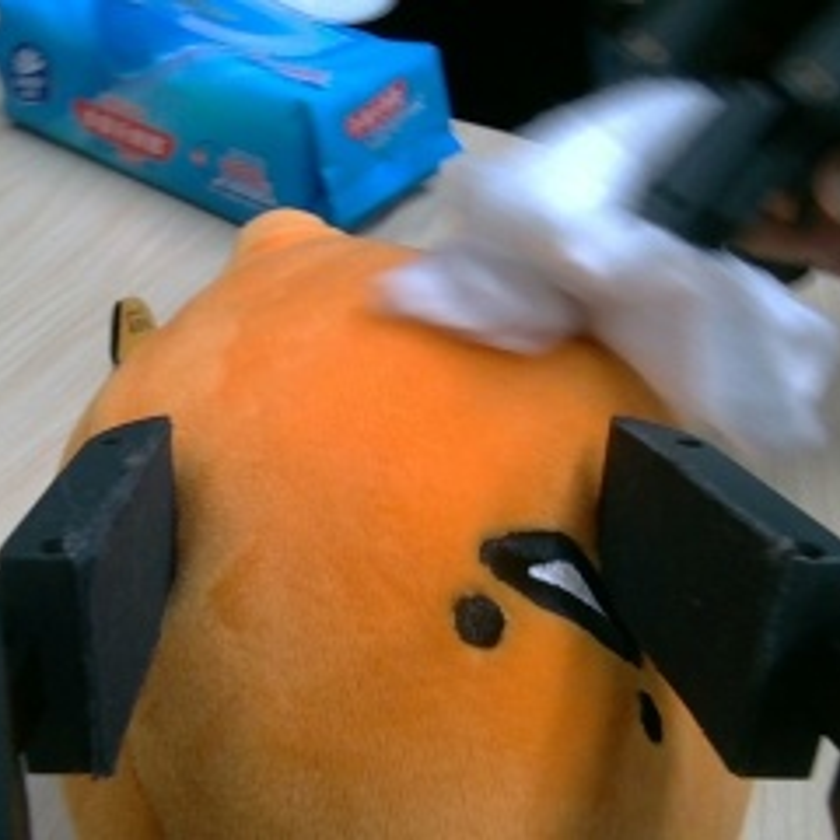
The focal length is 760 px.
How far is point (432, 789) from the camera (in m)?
0.080
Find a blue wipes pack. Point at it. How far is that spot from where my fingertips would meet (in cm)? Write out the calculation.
Where the fingertips would meet: at (386, 471), depth: about 11.4 cm
Blue wipes pack: at (246, 103), depth: about 30.1 cm
Forward = object depth - fingertip depth = 30.1 - 11.4 = 18.7 cm
Right of the fingertips: about -3.9 cm
Down from the fingertips: about -13.3 cm
Total distance = sqrt(forward^2 + right^2 + down^2) = sqrt(18.7^2 + (-3.9)^2 + (-13.3)^2) = 23.3 cm
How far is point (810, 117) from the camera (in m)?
0.123
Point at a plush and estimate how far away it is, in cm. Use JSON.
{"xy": [407, 691], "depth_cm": 8.3}
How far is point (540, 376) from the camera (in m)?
0.106
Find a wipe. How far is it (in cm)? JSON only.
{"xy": [551, 267], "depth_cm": 11.2}
